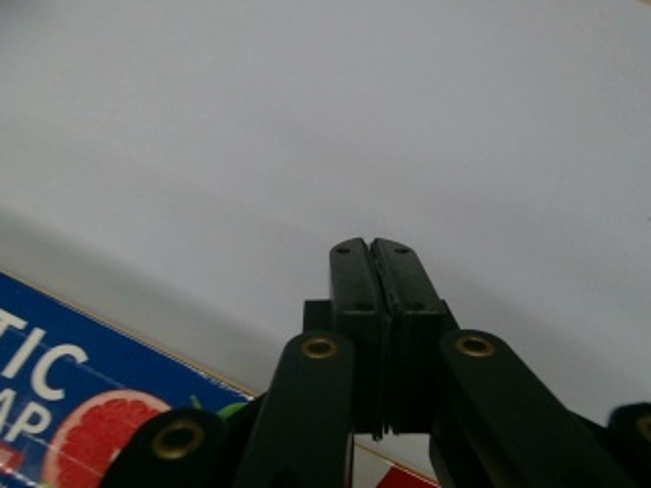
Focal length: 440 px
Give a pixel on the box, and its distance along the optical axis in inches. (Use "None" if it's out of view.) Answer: (1,375), 4.6 inches
